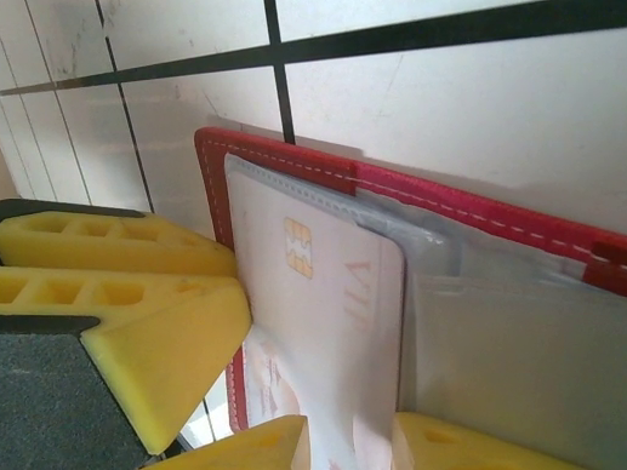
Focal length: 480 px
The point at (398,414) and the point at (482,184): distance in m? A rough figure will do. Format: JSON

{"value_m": 0.04}

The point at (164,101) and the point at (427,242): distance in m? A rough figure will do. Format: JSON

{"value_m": 0.11}

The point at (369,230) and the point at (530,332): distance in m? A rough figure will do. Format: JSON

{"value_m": 0.03}

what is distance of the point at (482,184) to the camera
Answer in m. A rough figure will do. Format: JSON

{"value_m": 0.07}

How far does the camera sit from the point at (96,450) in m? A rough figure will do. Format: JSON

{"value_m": 0.10}

